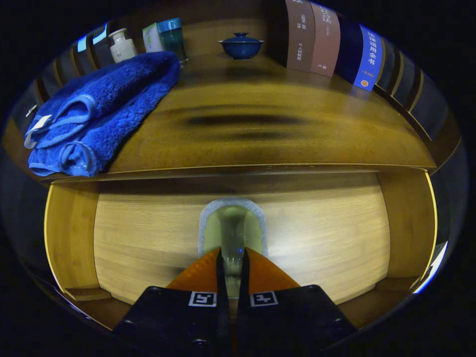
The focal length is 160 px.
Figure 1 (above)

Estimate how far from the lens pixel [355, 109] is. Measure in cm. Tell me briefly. Looks like 11.5 cm.
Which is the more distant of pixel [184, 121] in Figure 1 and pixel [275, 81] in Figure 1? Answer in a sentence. My answer is pixel [275, 81] in Figure 1.
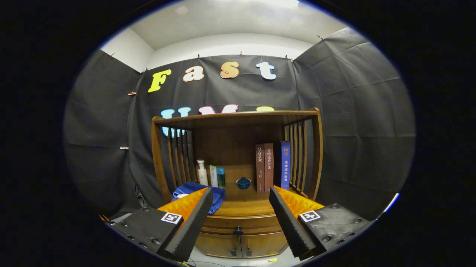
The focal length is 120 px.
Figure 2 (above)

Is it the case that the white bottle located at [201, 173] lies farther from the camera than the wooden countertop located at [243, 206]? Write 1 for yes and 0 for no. 1
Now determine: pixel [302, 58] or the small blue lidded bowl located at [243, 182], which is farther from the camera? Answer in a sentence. I'd go with pixel [302, 58].
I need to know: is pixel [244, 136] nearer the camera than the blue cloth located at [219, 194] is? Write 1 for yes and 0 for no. 0
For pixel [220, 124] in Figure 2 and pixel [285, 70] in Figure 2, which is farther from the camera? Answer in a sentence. That's pixel [285, 70] in Figure 2.
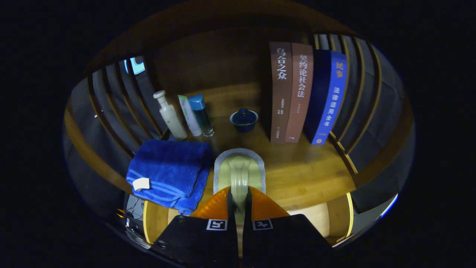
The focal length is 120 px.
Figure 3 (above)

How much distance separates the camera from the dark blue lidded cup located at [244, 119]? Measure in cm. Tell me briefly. Roughly 31.4 cm from the viewpoint.
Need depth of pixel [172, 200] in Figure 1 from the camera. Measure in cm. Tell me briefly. Looks like 20.2 cm.
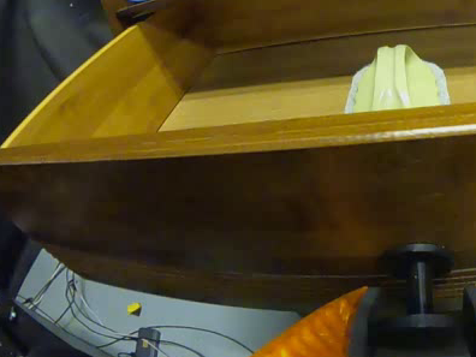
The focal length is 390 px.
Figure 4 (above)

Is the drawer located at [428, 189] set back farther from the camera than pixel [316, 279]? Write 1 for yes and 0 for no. 0
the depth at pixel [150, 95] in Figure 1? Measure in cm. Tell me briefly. Somewhere near 11.3 cm.
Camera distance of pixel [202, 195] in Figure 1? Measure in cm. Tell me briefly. Somewhere near 20.5 cm.
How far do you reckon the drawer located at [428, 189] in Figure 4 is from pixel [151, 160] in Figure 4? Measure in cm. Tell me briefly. roughly 8.5 cm
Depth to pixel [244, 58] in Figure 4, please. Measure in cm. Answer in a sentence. I'd estimate 43.7 cm.
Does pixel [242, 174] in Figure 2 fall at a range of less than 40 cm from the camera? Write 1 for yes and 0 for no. 0
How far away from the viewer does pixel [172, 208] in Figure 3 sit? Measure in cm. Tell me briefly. 17.3 cm or so.
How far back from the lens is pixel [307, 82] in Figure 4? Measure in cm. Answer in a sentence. It's 34.9 cm away.
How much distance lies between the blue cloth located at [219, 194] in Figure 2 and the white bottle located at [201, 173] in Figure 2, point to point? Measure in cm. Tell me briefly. 18.5 cm
